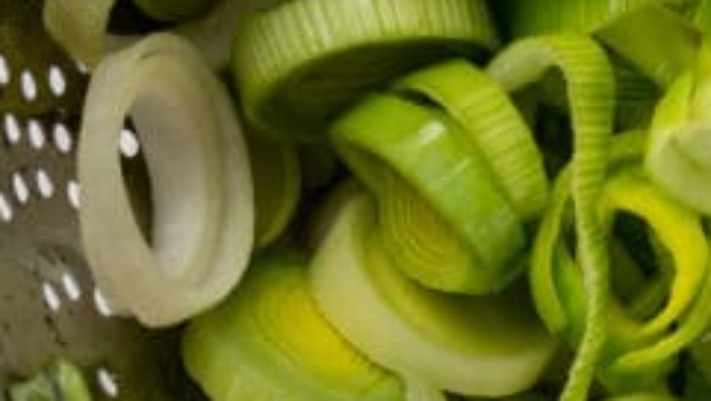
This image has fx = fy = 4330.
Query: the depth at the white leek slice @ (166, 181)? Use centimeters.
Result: 50.6 cm.
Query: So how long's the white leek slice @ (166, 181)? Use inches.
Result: 1.3 in.
